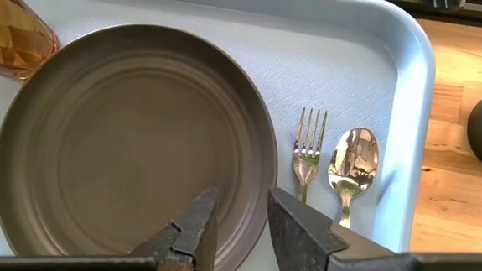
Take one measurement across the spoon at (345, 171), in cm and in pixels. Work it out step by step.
True size: about 3.7 cm
Edge pixels: (330, 164), (369, 184)
Size in pixels = sqrt((369 - 330)^2 + (184 - 164)^2) = 44 px
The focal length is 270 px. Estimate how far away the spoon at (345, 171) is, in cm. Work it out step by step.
Depth = focal length * true size / size in pixels = 270 * 3.7 / 44 = 22.7 cm
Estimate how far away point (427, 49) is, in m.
0.236
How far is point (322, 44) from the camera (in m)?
0.267
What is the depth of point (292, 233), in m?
0.077
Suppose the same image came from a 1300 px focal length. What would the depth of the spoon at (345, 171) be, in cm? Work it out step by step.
Depth = focal length * true size / size in pixels = 1300 * 3.7 / 44 = 109.3 cm
